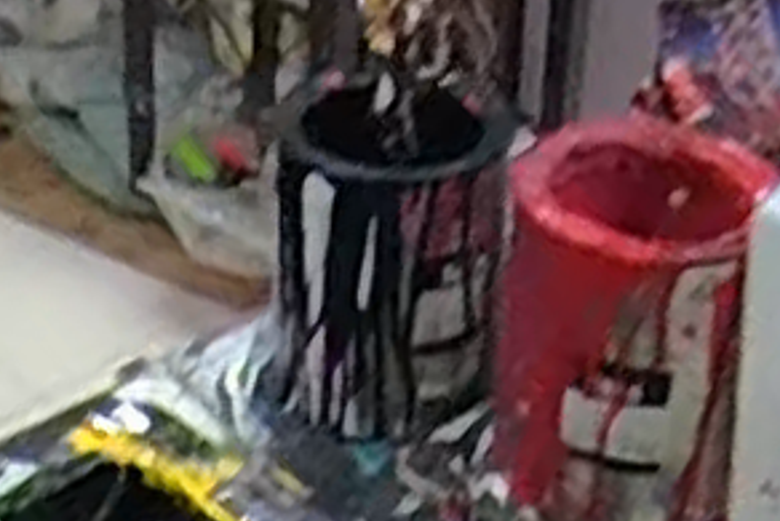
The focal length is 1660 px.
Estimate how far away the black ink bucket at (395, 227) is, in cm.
77.1
